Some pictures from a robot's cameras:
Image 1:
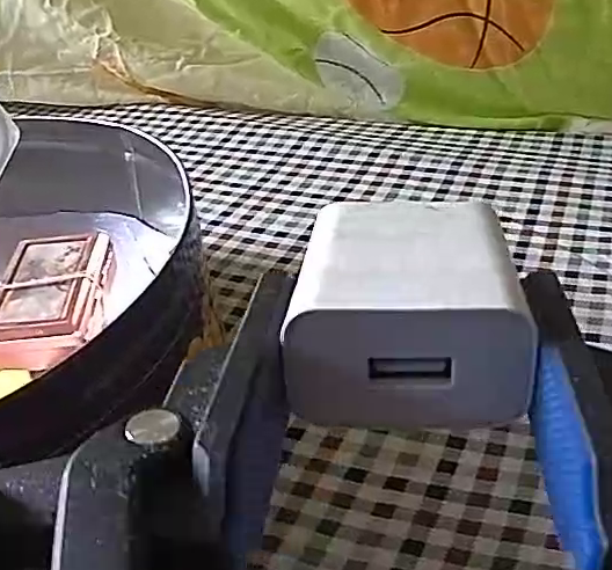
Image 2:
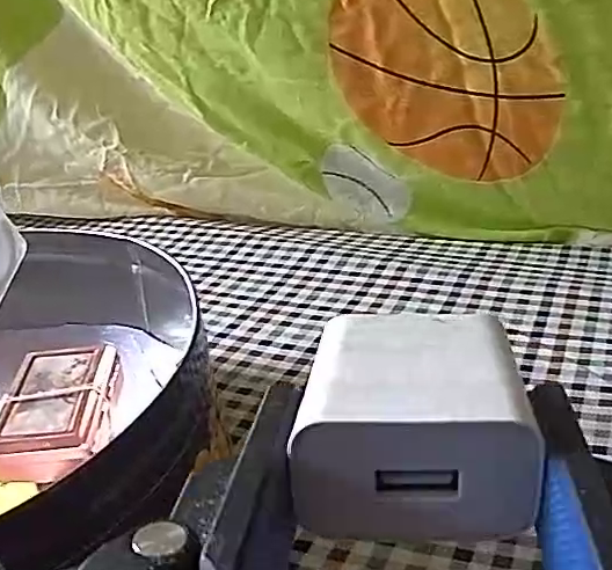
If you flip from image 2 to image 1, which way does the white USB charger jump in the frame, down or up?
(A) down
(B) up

B

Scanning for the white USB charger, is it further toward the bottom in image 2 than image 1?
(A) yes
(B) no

A

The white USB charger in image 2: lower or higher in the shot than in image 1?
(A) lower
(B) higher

A

